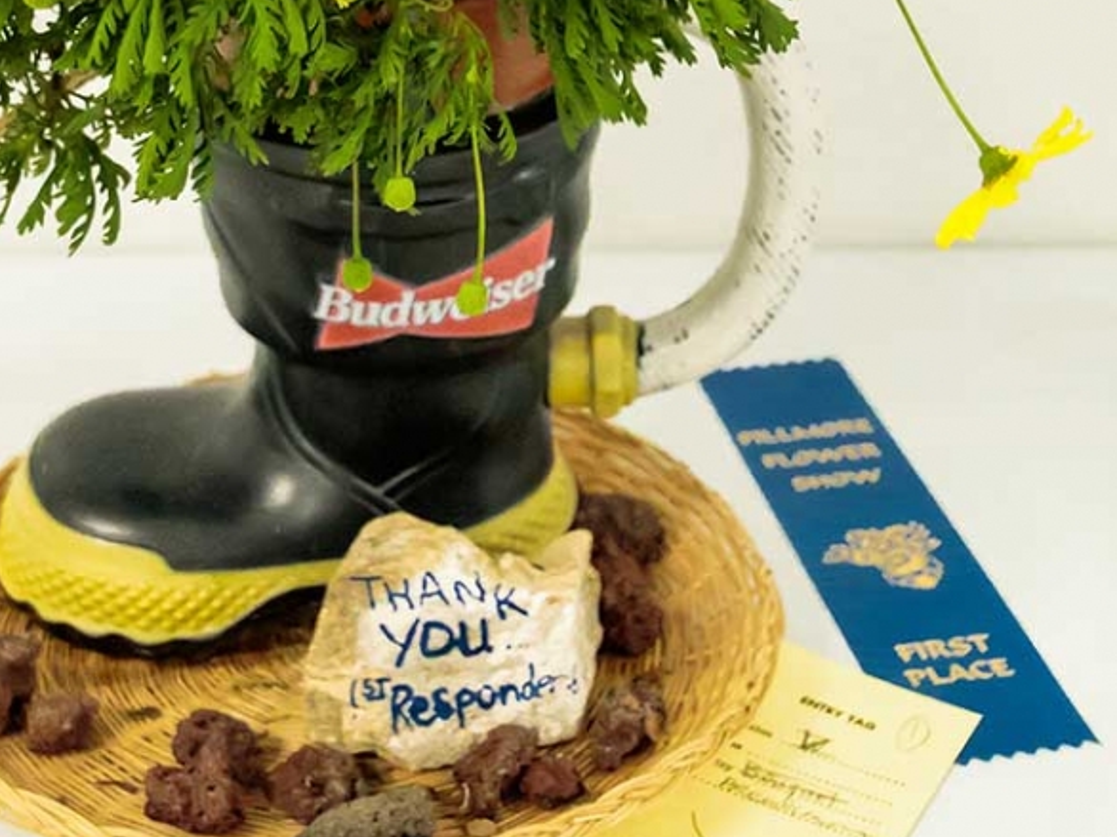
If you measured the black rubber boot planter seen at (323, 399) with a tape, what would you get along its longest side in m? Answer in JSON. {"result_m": 0.20}
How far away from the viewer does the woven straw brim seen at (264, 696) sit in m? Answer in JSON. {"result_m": 1.24}
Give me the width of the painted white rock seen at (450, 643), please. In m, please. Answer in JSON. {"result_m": 0.08}
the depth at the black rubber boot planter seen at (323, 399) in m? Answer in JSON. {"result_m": 1.23}
